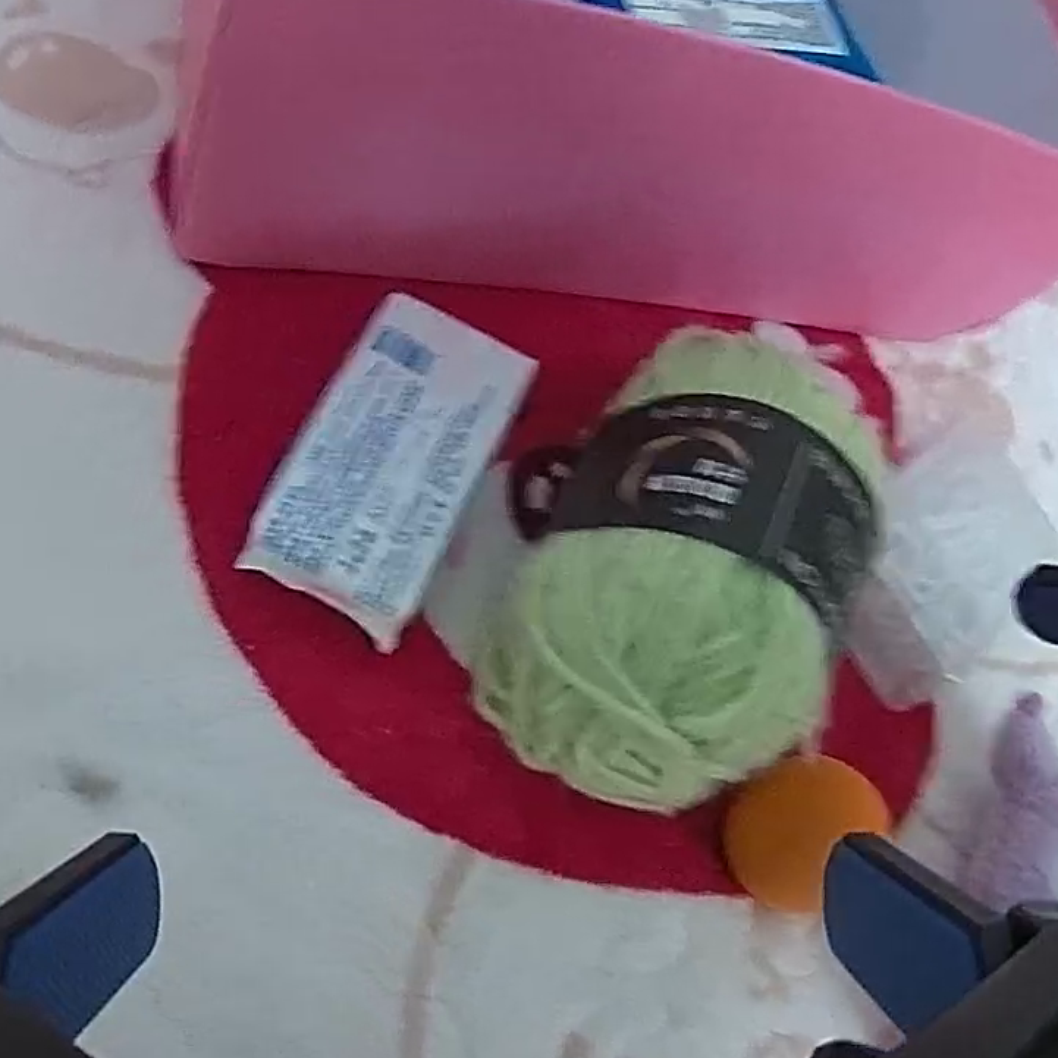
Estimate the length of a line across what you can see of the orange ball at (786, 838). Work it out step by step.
Real size ≈ 4.0 cm
Opposite edges: (742, 889), (850, 766)
Size in pixels = √((850 − 742)² + (889 − 766)²) = 164 px
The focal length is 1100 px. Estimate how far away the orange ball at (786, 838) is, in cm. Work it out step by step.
Distance from the camera = focal length × real size / size in pixels = 1100 × 4.0 / 164 = 26.8 cm
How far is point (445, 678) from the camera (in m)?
0.252
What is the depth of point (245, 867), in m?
0.218
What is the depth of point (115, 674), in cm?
22.3
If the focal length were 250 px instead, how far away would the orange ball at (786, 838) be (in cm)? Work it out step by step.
Distance from the camera = focal length × real size / size in pixels = 250 × 4.0 / 164 = 6.1 cm
